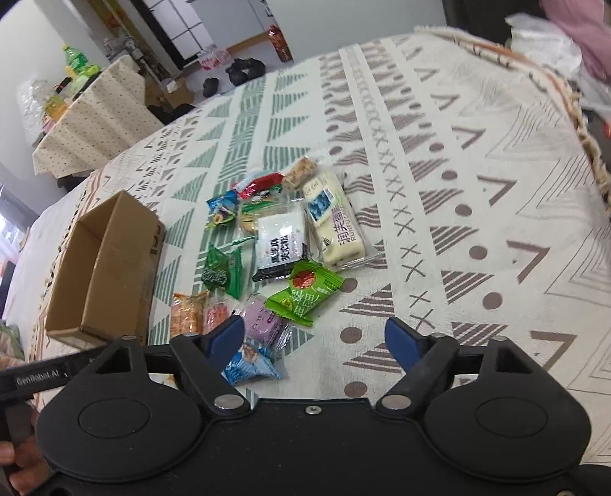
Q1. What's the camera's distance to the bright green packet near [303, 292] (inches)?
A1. 8.9 inches

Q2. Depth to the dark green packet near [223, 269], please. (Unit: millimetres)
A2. 273 millimetres

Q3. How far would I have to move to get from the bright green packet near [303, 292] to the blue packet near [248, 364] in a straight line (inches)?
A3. 3.0 inches

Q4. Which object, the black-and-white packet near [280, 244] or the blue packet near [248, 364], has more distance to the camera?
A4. The black-and-white packet

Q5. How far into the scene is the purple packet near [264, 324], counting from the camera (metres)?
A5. 0.238 metres

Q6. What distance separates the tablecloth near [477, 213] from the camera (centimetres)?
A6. 23.1 centimetres

